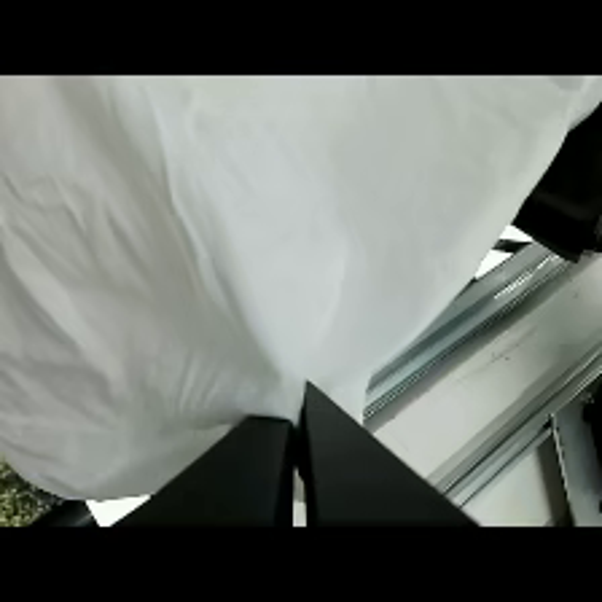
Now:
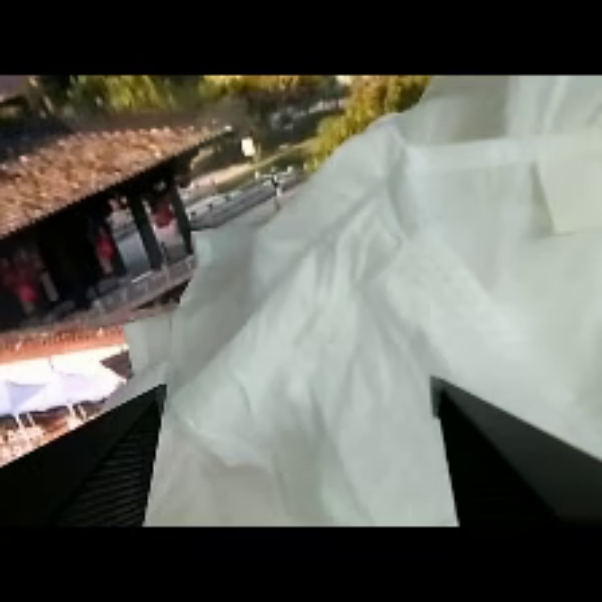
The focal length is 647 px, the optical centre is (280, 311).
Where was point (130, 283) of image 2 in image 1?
out of view
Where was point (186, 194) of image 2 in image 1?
out of view
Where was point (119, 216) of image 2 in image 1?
out of view
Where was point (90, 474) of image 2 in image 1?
on the gripper
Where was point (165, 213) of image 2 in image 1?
out of view
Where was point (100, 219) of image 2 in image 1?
out of view
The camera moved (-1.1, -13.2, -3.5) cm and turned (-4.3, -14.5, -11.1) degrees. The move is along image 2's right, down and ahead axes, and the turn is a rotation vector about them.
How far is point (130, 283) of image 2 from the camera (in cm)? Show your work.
Match in image 1: out of view, so can't triangulate
Estimated depth ≈ 28.6 cm
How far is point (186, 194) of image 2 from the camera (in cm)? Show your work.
Match in image 1: out of view, so can't triangulate
Estimated depth ≈ 28.1 cm
